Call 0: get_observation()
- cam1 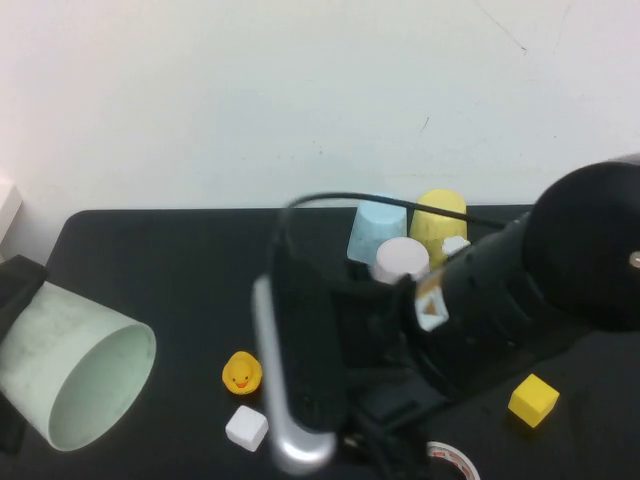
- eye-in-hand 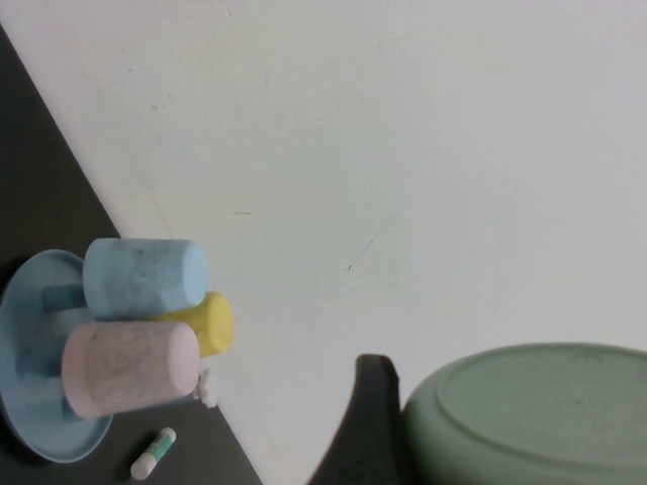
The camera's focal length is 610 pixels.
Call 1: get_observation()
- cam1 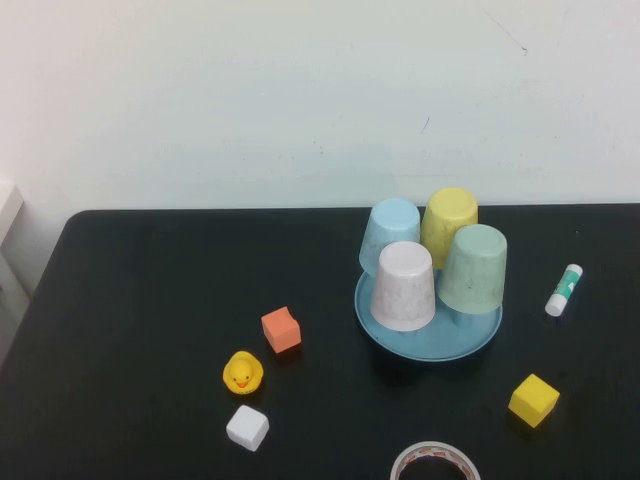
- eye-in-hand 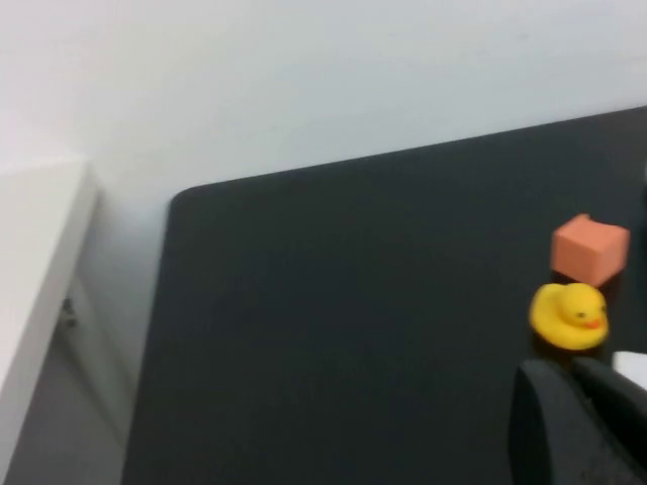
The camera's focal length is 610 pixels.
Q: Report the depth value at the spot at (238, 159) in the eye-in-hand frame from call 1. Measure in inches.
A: 30.0 inches.
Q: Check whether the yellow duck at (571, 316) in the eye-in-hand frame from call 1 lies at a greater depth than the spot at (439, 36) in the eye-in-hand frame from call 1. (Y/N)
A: N.
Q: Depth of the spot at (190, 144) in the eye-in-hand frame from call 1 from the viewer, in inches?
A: 29.3 inches.
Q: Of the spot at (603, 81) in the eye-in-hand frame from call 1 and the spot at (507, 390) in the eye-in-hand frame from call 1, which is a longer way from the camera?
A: The spot at (603, 81) in the eye-in-hand frame from call 1.
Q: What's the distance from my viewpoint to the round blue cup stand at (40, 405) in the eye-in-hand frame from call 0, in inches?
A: 22.7 inches.
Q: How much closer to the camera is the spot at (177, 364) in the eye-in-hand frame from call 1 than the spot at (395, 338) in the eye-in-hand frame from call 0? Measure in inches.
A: 13.7 inches.
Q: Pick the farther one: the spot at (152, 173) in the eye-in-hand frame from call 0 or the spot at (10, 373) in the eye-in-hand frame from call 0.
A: The spot at (152, 173) in the eye-in-hand frame from call 0.
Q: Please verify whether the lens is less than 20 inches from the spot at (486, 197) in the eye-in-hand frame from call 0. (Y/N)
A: N.
